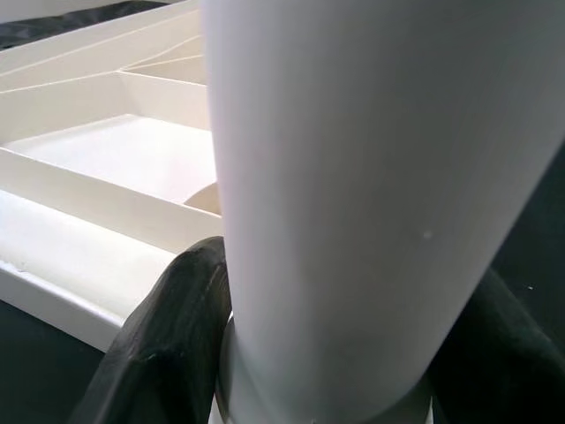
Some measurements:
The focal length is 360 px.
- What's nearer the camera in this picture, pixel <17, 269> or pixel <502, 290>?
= pixel <502, 290>
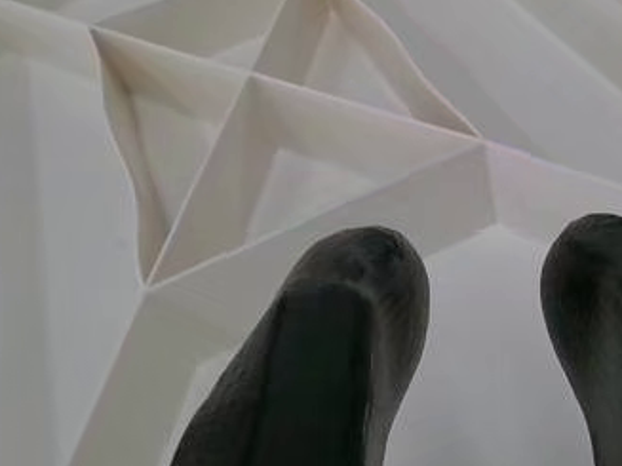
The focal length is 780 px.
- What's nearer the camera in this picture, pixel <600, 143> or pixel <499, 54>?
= pixel <600, 143>
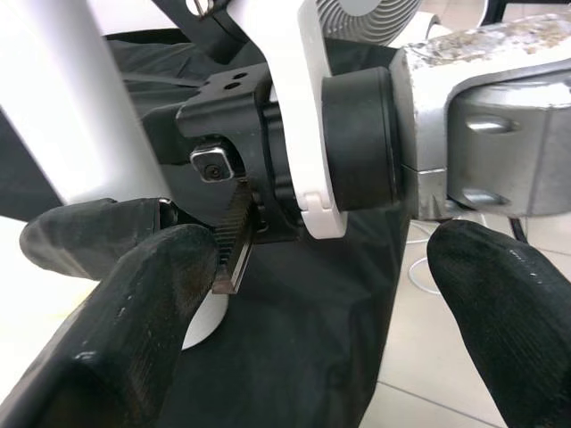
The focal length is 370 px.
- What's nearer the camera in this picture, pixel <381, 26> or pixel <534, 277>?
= pixel <534, 277>
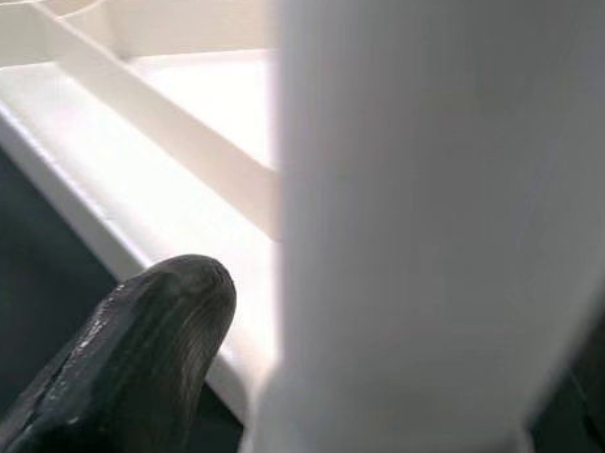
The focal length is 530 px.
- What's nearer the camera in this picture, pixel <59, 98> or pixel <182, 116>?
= pixel <182, 116>
